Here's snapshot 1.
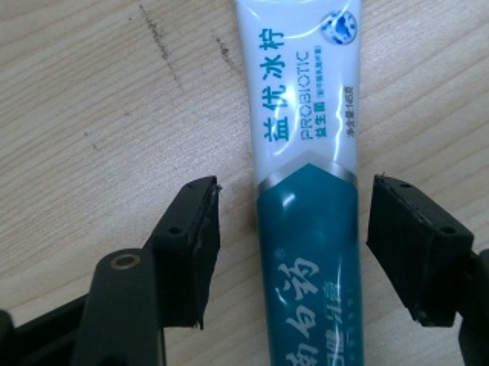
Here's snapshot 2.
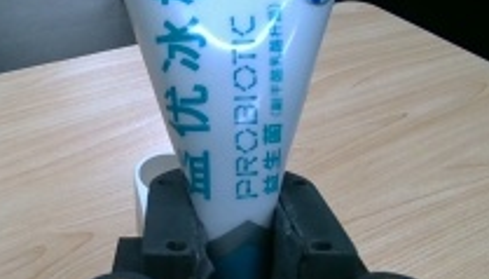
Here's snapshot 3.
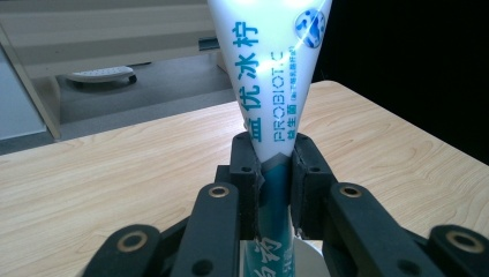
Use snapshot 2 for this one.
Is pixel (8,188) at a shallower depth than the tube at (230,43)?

no

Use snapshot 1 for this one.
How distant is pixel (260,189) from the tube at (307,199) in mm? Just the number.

16

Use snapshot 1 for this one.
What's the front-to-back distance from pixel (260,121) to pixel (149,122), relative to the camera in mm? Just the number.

21

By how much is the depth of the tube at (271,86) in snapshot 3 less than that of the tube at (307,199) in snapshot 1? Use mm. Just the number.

26

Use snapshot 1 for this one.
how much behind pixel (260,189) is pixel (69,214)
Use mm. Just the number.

37

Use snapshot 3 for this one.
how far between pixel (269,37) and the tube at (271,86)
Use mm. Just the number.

15

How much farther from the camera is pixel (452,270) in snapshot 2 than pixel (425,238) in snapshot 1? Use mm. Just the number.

201

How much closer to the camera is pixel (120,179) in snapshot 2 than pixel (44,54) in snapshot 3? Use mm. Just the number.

766

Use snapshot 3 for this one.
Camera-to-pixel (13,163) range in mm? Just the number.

315

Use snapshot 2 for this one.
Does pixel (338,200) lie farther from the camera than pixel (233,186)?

yes

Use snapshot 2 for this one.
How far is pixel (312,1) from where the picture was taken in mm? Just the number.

80

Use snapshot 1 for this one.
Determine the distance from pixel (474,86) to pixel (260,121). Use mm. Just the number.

79

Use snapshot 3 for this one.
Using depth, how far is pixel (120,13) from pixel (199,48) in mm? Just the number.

414

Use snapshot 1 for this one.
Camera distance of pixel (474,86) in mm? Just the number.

115

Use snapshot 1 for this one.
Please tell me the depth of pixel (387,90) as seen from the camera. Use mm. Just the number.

119

